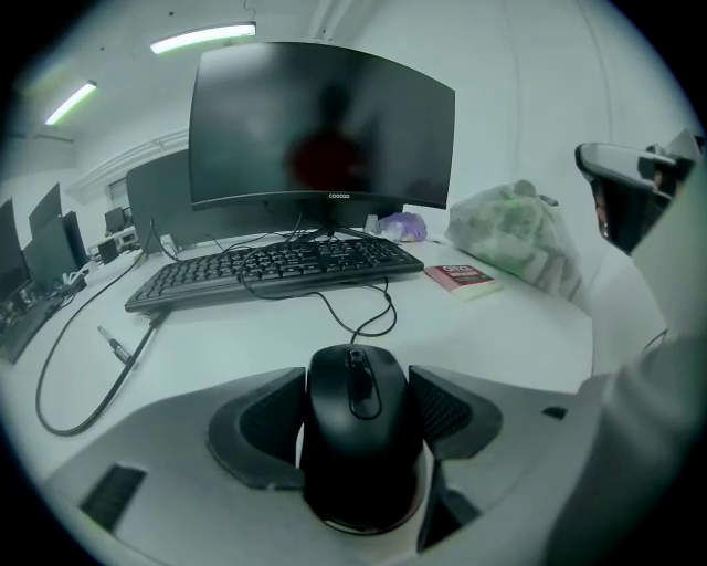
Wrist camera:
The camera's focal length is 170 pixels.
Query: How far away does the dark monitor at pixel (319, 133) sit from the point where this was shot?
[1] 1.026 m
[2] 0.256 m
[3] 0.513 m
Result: [2]
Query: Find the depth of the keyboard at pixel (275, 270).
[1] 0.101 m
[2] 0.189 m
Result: [2]
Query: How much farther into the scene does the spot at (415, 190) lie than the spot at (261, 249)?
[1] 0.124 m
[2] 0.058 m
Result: [1]
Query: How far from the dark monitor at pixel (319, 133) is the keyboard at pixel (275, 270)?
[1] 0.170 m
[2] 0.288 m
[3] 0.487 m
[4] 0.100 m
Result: [2]
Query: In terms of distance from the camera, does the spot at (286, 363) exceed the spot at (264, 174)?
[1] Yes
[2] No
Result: [2]
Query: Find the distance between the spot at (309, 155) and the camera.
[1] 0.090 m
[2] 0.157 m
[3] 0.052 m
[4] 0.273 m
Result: [4]
